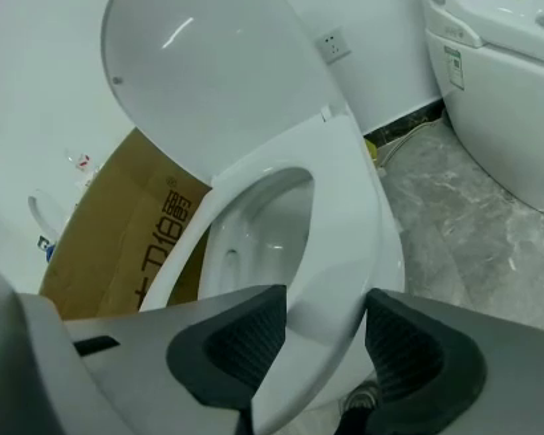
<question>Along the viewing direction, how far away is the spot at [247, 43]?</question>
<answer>about 235 mm</answer>
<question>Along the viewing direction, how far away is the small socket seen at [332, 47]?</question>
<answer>about 436 mm</answer>
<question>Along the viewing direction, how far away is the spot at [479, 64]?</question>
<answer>about 171 mm</answer>
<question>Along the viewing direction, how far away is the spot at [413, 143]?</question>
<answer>about 600 mm</answer>
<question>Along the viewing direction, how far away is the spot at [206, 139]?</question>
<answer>about 383 mm</answer>
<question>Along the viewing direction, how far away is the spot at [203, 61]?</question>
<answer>about 265 mm</answer>
